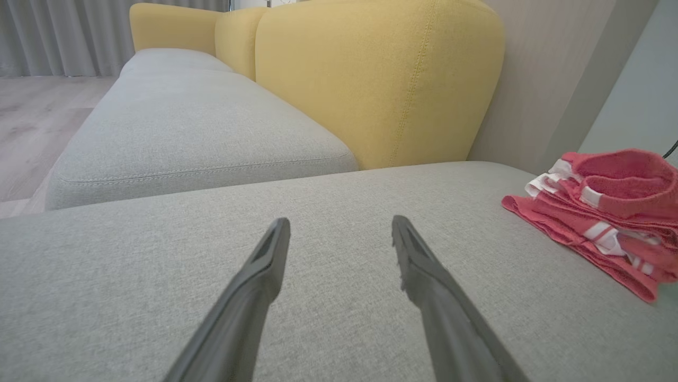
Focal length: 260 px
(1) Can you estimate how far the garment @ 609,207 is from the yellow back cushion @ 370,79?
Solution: 0.489 m
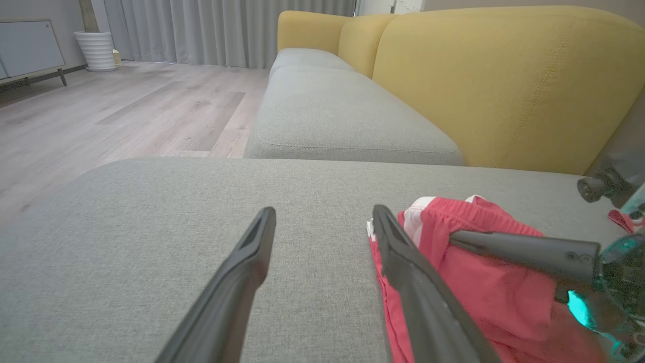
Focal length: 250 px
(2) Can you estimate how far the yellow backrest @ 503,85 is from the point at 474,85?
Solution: 0.102 m
